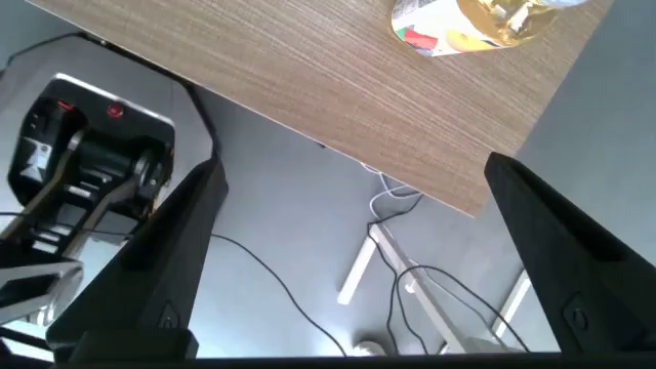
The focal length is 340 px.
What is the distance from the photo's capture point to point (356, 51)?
0.313m

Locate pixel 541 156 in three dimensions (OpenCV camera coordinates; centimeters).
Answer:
(79.6, -9.6, 124.1)

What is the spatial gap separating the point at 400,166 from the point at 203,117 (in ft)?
2.676

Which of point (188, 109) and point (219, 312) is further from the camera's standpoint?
point (219, 312)

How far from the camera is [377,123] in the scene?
338 mm

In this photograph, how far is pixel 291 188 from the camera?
1138mm

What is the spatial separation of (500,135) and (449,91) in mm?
81

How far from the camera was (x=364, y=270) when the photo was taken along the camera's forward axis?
4.148ft

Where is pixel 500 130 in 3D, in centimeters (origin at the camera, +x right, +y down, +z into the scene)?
(18.8, -5.6, 36.4)

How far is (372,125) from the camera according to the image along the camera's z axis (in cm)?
33.8

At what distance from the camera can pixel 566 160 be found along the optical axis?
1.263 metres

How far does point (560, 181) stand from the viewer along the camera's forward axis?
128.8 cm

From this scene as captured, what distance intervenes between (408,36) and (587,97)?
127.2 centimetres

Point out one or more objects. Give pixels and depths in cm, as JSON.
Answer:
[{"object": "yellow drink bottle", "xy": [482, 24], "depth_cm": 19.5}]

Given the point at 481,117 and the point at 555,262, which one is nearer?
the point at 555,262

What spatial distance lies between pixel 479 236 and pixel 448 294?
267 millimetres

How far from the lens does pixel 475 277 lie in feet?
4.483

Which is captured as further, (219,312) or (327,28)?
(219,312)
